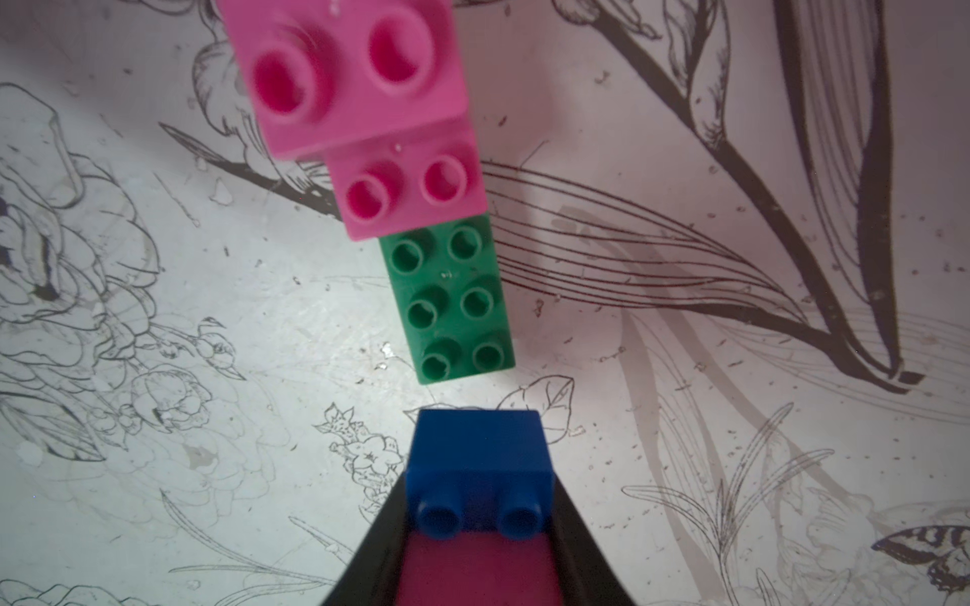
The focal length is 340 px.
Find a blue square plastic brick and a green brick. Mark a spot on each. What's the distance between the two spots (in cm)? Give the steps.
Blue square plastic brick: at (480, 478), depth ≈ 7.2 cm
Green brick: at (442, 263), depth ≈ 9.5 cm
Offset across the image ≈ 4.6 cm
Depth offset = 9.5 - 7.2 = 2.3 cm
Straight-line distance = √(offset across the image² + depth offset²) = √(4.6² + 2.3²) = 5.1 cm
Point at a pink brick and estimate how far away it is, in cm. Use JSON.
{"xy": [318, 45], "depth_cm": 4.8}
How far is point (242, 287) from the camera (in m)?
0.120
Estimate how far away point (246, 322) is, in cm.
12.4
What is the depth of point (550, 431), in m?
0.137
